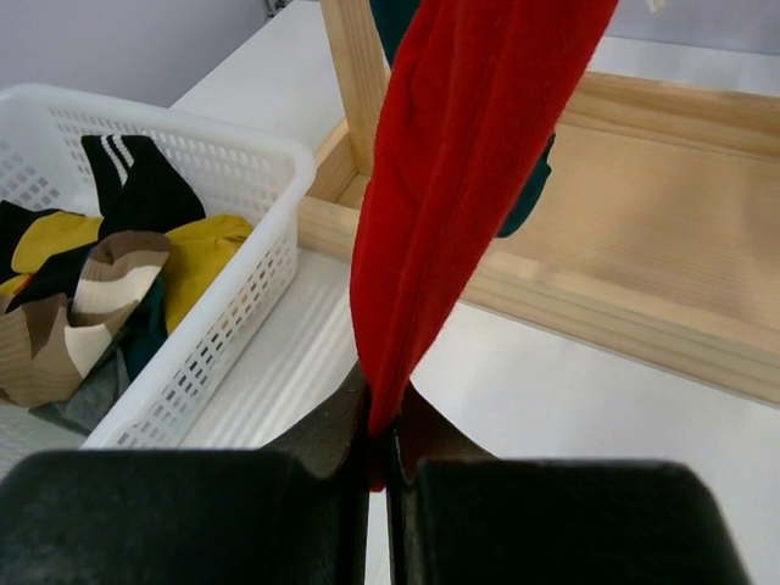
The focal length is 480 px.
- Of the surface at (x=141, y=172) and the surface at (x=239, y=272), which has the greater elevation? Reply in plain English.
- Of the surface at (x=141, y=172) and the surface at (x=239, y=272), the surface at (x=239, y=272) is higher.
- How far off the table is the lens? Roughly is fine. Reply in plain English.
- The lens's height over the table is 30 cm.
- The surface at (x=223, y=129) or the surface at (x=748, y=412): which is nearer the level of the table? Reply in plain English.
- The one that's lower is the surface at (x=748, y=412).
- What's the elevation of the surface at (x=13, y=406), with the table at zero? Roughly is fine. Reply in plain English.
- Measured up from the table, the surface at (x=13, y=406) is at 2 cm.
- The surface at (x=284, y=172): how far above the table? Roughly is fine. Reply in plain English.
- The surface at (x=284, y=172) is 9 cm above the table.
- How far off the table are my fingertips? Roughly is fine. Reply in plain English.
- The tool tip's height over the table is 17 cm.
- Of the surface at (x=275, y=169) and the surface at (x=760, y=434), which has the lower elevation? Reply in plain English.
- The one that's lower is the surface at (x=760, y=434).
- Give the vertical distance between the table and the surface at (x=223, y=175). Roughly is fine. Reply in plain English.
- Relative to the table, the height of the surface at (x=223, y=175) is 7 cm.
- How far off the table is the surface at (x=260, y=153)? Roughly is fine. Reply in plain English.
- Measured up from the table, the surface at (x=260, y=153) is at 9 cm.
